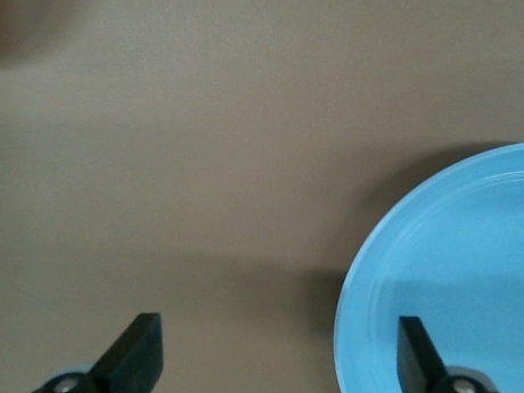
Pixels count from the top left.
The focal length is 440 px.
Prompt: how far to the blue plate at 514,270 from the fingertips
In m, please. Roughly is fine.
Response: around 0.13 meters

